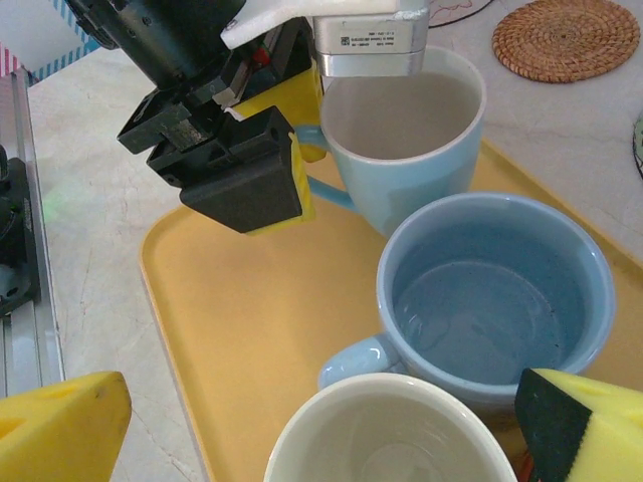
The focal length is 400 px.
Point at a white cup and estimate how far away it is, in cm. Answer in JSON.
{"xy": [380, 427], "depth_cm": 18.4}
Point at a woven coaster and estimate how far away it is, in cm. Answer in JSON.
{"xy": [553, 40], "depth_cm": 32.9}
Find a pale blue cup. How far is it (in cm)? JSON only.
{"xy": [496, 286], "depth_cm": 23.7}
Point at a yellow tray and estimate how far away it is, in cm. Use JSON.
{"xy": [255, 310], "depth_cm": 27.8}
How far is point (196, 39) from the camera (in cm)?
15.7
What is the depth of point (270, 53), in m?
0.17
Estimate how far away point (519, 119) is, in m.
0.30
